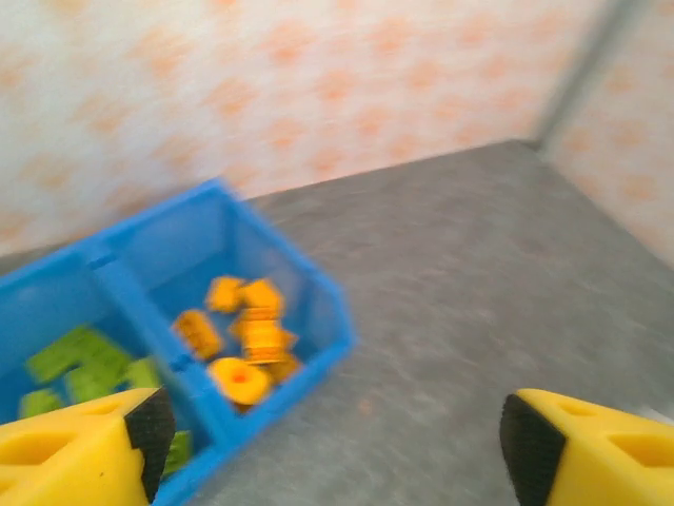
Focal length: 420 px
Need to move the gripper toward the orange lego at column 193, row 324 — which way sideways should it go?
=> left
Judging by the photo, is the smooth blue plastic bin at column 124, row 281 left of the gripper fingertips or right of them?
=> left
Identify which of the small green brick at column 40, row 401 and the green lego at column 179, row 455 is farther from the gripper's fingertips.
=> the small green brick
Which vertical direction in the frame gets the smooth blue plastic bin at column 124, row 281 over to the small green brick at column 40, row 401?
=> down
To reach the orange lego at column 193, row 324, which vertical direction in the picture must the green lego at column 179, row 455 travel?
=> up
